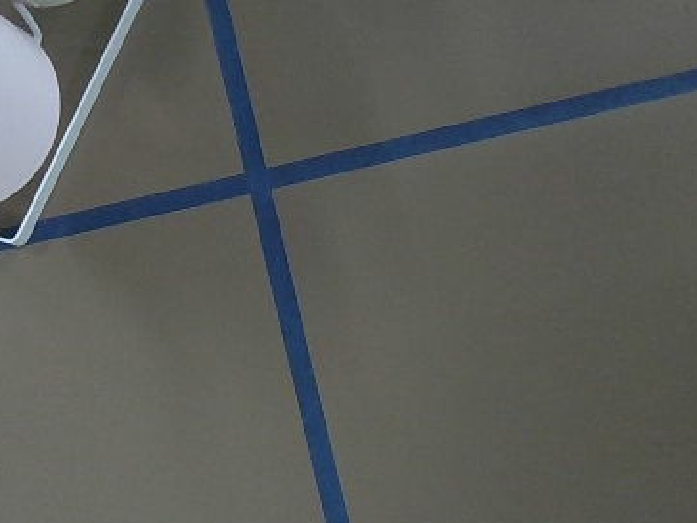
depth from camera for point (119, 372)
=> ~0.386m
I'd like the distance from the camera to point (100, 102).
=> ~0.395m
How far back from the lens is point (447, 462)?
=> ~0.392m
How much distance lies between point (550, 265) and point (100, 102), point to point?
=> ~0.213m
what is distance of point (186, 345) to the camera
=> ~0.389m
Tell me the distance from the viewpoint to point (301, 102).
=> ~0.402m
